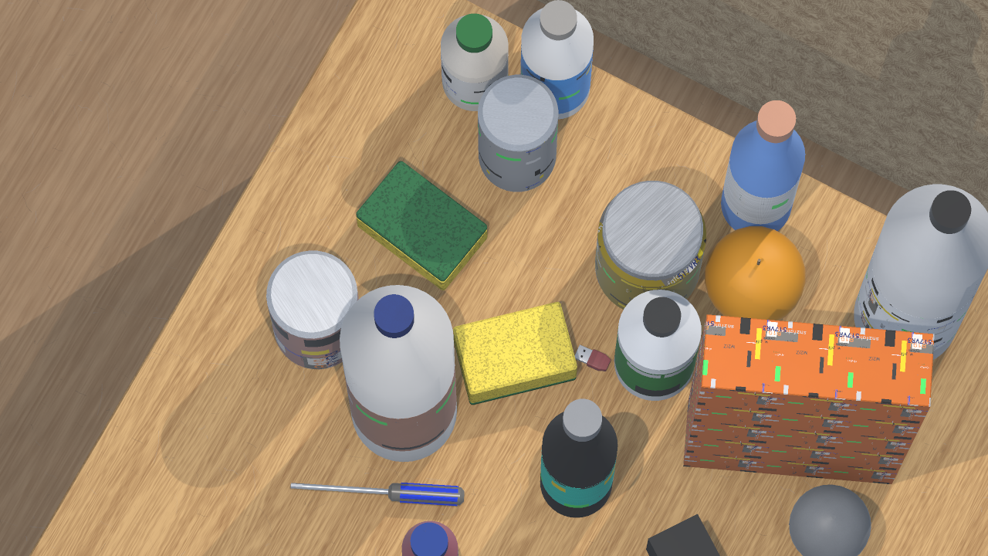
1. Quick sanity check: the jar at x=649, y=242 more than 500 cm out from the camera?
No.
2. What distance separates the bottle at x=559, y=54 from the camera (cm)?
292 cm.
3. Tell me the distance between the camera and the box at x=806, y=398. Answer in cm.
271 cm.
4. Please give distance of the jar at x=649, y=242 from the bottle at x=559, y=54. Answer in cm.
17 cm.
